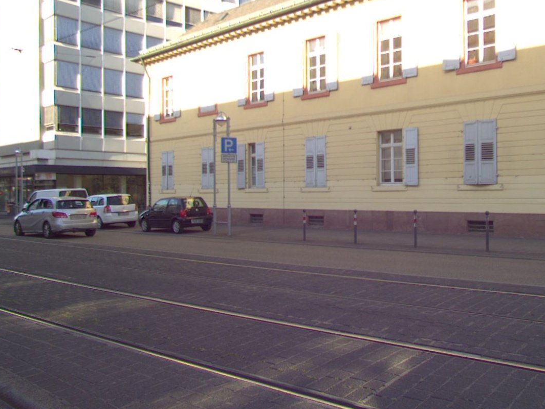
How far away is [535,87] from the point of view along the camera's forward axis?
1457 cm

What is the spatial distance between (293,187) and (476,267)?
1233 centimetres

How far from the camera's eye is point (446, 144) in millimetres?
16746

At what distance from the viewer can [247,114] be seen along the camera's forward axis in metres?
23.7

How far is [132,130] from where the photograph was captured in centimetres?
4825

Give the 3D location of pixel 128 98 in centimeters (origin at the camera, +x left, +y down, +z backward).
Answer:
(1156, -839, -4256)

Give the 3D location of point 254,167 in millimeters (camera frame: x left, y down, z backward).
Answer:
(804, -1709, -24220)

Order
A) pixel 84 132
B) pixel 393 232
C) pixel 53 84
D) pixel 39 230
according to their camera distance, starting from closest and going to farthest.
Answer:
pixel 393 232 < pixel 39 230 < pixel 53 84 < pixel 84 132

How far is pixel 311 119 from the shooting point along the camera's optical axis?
20.9 meters

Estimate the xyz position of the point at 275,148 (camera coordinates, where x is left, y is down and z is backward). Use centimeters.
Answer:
(-15, -242, -2251)

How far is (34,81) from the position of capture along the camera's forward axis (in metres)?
40.4

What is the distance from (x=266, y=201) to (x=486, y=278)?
14968 mm

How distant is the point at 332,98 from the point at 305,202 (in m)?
4.33

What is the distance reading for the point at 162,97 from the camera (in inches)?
1131

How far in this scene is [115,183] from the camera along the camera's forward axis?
160ft

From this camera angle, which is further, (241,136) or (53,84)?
(53,84)

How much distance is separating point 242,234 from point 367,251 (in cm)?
747

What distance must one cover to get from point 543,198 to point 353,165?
279 inches

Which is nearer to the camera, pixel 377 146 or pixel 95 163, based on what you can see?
pixel 377 146

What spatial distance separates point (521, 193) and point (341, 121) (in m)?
7.46

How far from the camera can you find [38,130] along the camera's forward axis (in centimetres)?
3985

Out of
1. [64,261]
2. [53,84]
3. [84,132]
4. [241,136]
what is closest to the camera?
[64,261]

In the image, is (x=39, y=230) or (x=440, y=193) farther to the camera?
(x=39, y=230)
